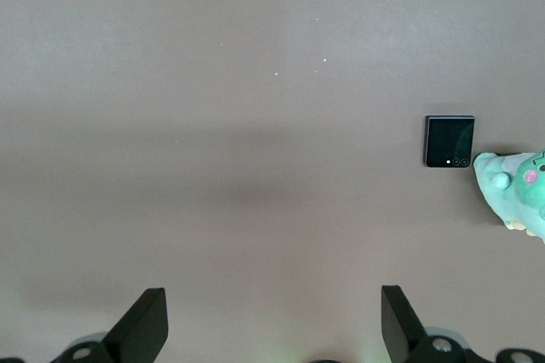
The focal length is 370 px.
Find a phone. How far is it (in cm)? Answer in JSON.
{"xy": [448, 142], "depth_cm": 58.9}
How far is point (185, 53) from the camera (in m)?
0.592
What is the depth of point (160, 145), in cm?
63.3
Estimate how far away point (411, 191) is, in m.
0.619
